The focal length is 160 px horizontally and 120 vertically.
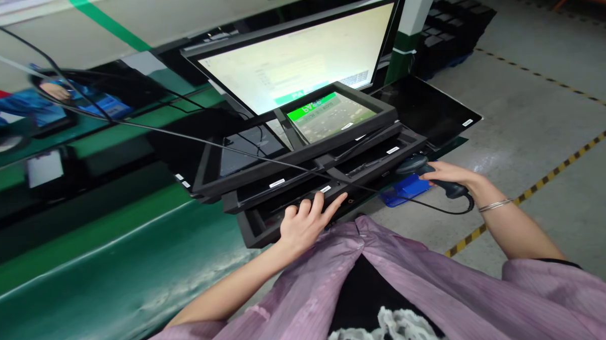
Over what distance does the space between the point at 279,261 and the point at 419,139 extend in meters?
0.397

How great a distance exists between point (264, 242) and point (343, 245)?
0.177 meters

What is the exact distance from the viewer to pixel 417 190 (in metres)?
0.764

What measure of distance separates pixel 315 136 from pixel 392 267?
1.112 ft

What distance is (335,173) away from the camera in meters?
0.322

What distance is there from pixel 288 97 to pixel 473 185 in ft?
1.786

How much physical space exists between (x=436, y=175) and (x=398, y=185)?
49.1 centimetres

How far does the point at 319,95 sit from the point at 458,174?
48.5 centimetres

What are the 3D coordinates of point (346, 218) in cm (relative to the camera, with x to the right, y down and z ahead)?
(32.1, 48.1, 114.3)

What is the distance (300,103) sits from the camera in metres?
0.520

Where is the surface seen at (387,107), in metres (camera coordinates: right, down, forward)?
(0.165, -0.164, 0.285)

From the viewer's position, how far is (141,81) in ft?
3.269

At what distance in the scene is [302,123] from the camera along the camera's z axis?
21.49 inches

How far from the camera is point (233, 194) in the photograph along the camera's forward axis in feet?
1.199

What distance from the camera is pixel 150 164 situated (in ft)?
2.393

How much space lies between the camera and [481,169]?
1.028 meters

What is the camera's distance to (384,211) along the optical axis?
42.89 inches

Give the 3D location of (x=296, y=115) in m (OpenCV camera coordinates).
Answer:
(-0.013, -0.228, 0.539)
